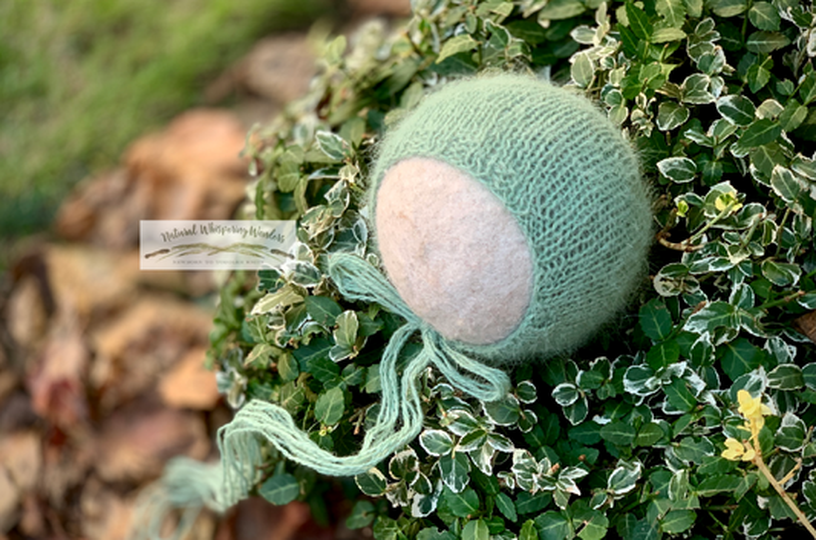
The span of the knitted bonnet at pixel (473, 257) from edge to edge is 0.11 m.
